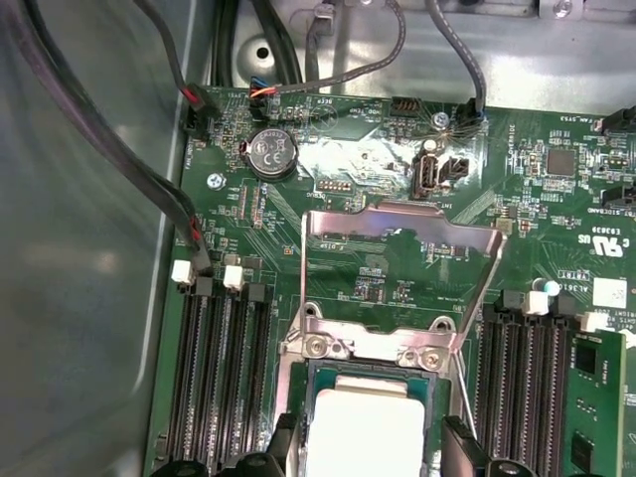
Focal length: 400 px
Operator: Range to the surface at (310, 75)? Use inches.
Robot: That's 8 inches.
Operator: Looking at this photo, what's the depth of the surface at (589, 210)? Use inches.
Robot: Estimated at 6 inches.
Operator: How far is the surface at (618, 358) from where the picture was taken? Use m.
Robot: It's about 0.13 meters away.
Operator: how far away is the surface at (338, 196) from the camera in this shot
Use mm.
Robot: Maybe 170 millimeters.
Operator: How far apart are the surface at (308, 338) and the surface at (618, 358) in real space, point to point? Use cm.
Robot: roughly 11 centimeters
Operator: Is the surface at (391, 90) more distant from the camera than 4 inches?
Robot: Yes
